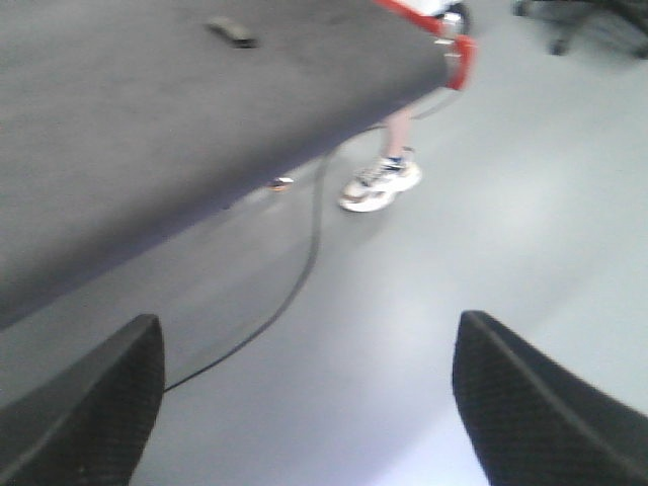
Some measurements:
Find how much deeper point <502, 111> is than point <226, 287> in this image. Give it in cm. 49 centimetres
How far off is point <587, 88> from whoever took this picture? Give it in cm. 205 centimetres
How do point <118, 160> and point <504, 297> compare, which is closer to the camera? point <118, 160>
